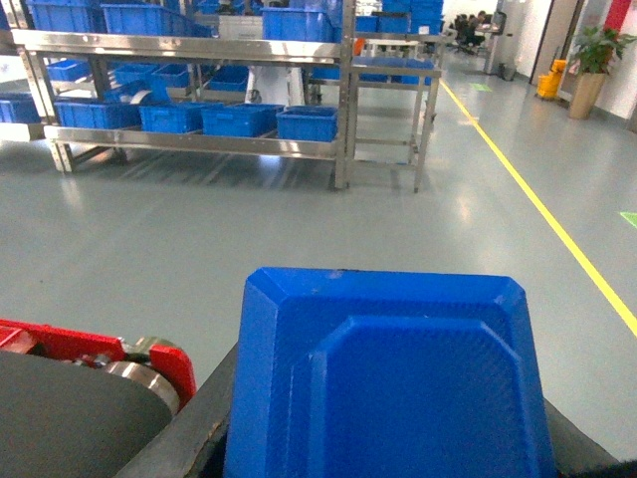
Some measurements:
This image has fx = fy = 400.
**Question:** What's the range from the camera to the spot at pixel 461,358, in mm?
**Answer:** 62 millimeters, roughly.

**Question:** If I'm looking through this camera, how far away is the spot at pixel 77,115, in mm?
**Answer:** About 2552 millimeters.

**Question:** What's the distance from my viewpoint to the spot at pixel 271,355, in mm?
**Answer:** The camera is 61 millimeters from the spot at pixel 271,355.

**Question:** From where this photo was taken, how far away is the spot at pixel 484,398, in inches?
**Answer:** About 2.4 inches.

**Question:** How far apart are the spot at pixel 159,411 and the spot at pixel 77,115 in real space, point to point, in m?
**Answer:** My estimate is 2.813 meters.

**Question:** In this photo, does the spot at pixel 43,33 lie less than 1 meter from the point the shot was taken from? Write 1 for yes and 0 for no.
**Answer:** 0

